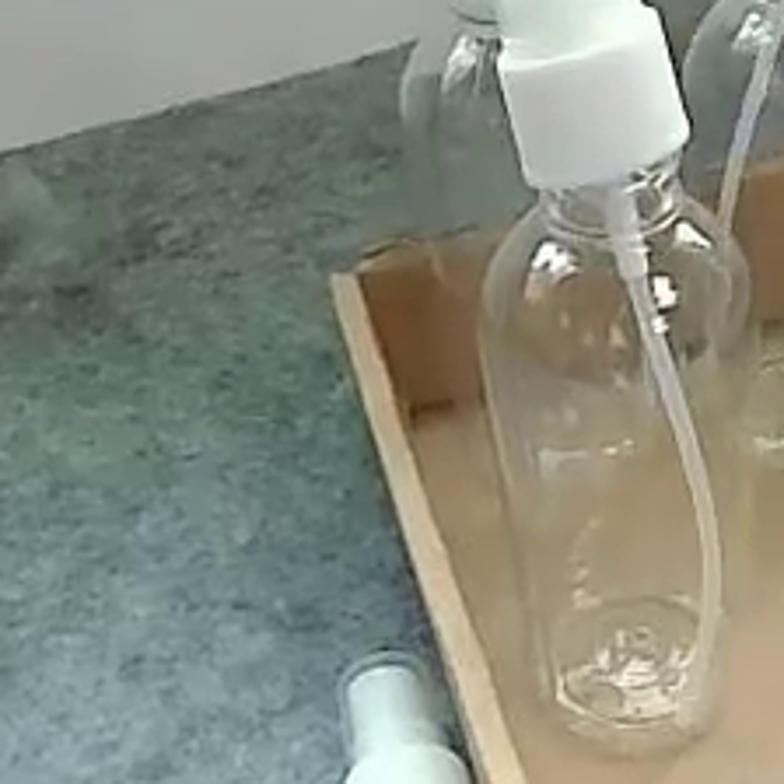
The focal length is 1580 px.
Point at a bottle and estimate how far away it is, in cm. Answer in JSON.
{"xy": [617, 299], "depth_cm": 21.8}
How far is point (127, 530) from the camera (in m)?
0.329
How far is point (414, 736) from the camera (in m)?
0.260
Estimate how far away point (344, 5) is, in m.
0.429
